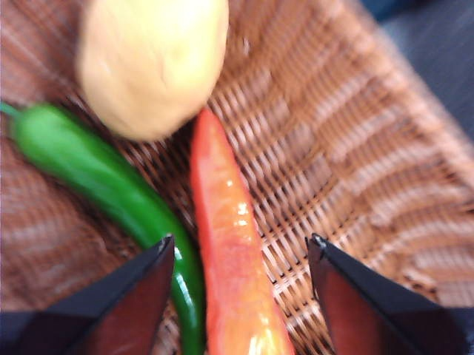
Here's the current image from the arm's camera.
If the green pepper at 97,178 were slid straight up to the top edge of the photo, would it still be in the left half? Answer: yes
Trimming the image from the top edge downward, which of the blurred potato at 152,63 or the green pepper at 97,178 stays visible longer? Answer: the green pepper
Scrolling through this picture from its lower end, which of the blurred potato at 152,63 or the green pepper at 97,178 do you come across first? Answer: the green pepper
